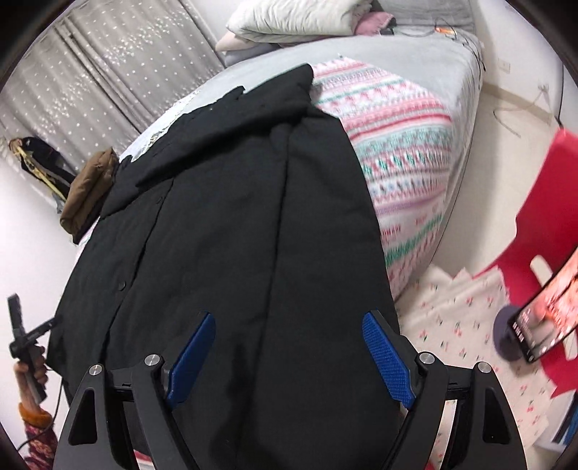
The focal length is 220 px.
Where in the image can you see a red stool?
[542,224]

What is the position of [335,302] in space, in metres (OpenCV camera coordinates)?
(0.028, 0.030, 0.134)

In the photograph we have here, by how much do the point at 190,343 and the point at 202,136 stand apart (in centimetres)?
32.7

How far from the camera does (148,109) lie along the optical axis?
166.1cm

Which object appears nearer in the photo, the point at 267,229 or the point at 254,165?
the point at 267,229

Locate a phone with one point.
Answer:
[542, 325]

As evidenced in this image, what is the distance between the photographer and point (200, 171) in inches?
11.54

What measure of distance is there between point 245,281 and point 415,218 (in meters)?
0.17

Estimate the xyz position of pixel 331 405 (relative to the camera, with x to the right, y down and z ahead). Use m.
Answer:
(0.022, 0.082, 0.100)

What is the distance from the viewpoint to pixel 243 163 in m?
0.25

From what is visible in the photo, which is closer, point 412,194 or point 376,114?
point 412,194

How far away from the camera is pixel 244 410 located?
0.357ft

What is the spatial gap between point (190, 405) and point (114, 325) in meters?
0.16

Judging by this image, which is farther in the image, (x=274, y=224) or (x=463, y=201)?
(x=463, y=201)

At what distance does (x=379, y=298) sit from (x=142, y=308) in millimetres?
219

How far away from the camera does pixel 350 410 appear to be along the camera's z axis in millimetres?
95

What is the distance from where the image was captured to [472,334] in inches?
7.75

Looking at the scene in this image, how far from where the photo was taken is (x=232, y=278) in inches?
6.63

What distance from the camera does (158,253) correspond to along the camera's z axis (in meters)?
0.23
